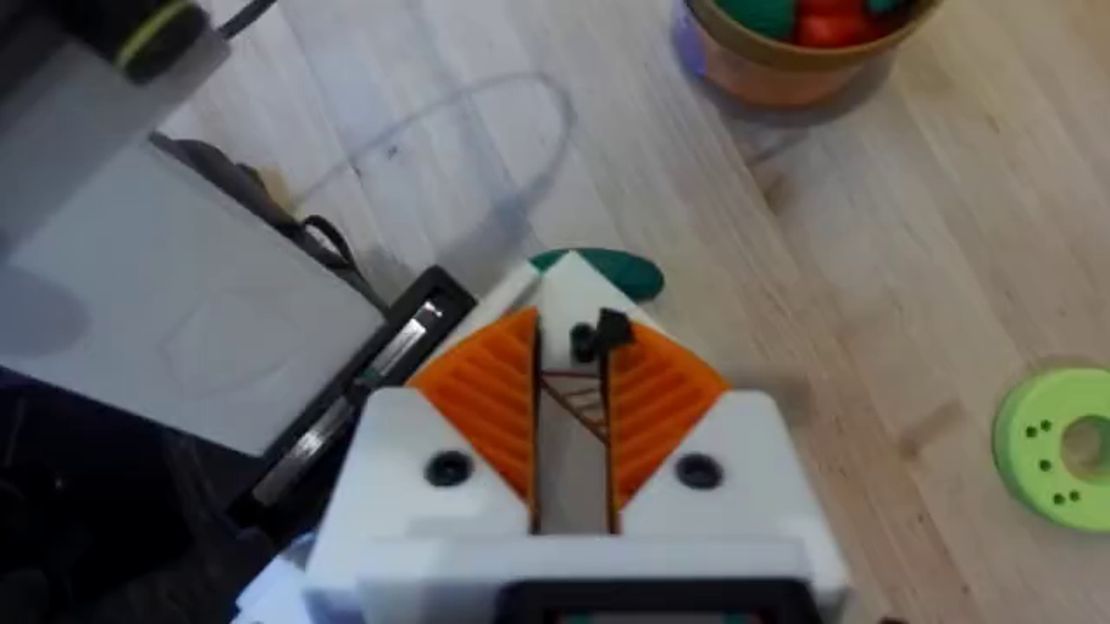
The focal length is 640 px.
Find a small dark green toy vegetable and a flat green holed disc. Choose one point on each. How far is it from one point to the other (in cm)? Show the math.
Small dark green toy vegetable: at (635, 276), depth ≈ 37.0 cm
Flat green holed disc: at (1058, 441), depth ≈ 35.2 cm
Gap in the image plane ≈ 25.0 cm
Depth gap = 37.0 - 35.2 = 1.8 cm
Distance = √(gap in the image plane² + depth gap²) = √(25.0² + 1.8²) = 25.1 cm
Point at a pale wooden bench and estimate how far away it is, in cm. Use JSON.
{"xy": [902, 276], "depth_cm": 38.6}
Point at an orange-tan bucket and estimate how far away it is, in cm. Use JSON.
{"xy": [798, 65], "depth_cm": 31.8}
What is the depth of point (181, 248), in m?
0.14
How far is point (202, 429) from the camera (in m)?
0.17
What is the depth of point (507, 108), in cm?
41.5
